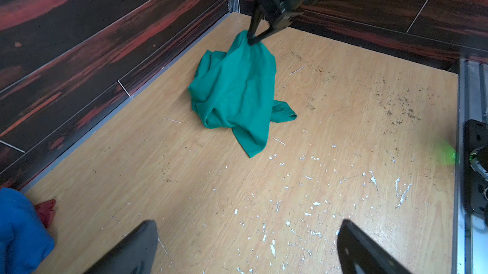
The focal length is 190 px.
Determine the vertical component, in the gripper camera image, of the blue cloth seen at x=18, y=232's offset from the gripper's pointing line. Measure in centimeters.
19.9 cm down in the wrist view.
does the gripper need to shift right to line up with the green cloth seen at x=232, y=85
no
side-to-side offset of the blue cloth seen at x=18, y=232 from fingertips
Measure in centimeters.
Just about 35.8 cm to the left.
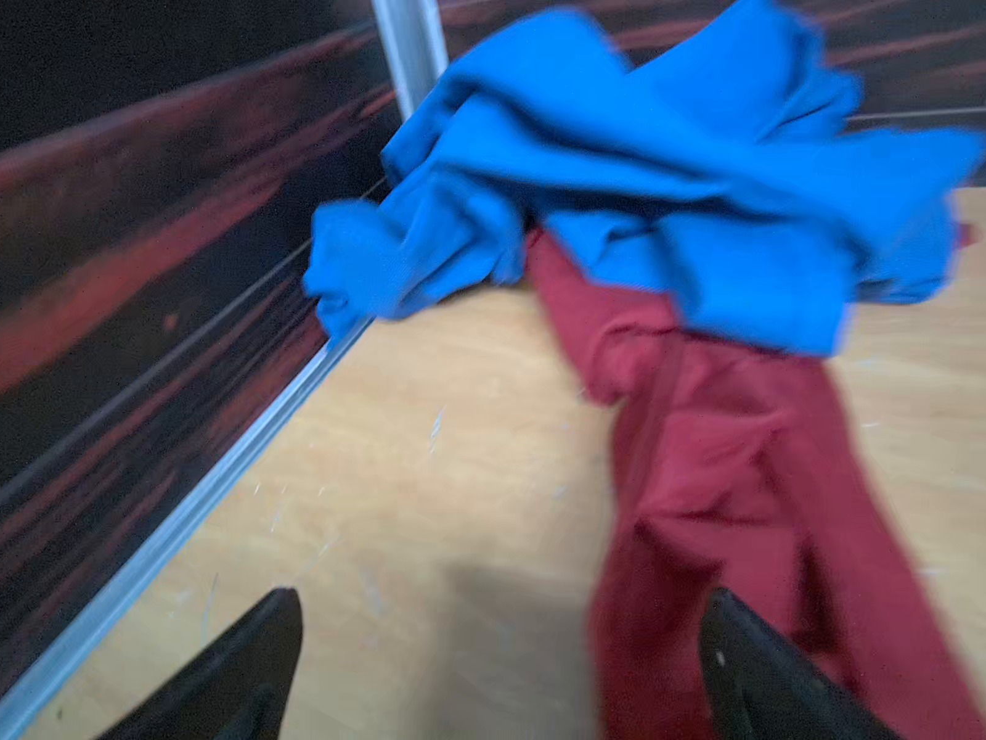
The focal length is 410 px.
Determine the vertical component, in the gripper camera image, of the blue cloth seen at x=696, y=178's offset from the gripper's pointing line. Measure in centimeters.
7.6 cm up in the wrist view.
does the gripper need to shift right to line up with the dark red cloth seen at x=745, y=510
yes
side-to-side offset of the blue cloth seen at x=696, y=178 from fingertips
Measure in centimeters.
Just about 9.9 cm to the right.
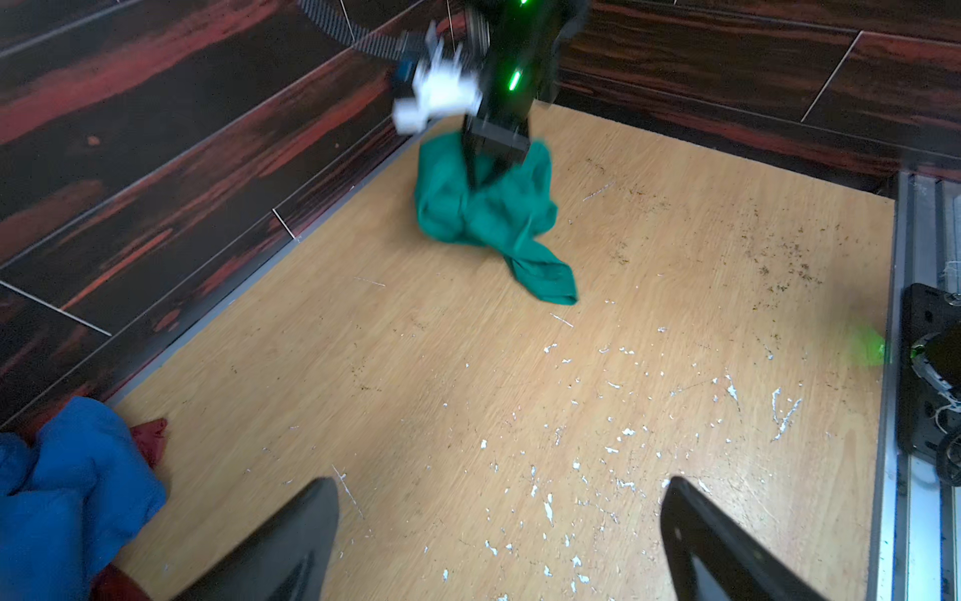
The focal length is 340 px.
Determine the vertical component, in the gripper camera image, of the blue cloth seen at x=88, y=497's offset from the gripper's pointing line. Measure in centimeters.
19.5 cm down in the wrist view.
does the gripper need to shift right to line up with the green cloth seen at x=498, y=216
yes
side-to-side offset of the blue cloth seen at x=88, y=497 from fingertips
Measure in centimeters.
Just about 35.4 cm to the left.
